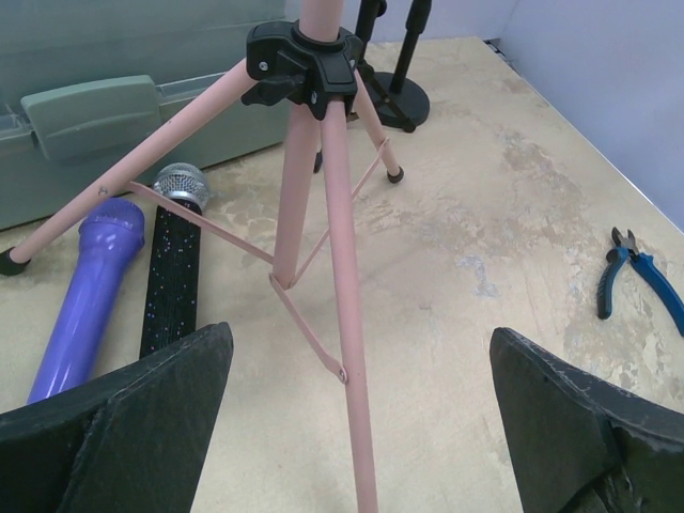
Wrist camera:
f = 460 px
Q: If the purple microphone near (111, 230) were shoved sideways into the pink pole near (228, 90), which side of the purple microphone near (111, 230) would take the hit, left or right, as the camera sees it?
A: right
Q: If I tell a helper to swap the pink pole near (228, 90) with the purple microphone near (111, 230), in which direction would they carry the purple microphone near (111, 230) across the image, right or left?
A: right
Q: Would a camera move just long enough to touch the pink pole near (228, 90) be too short to touch the black silver-headed microphone near (180, 182)?
A: yes
Q: If the camera pans right, will the black silver-headed microphone near (180, 182) drift toward the middle of the frame?
A: no
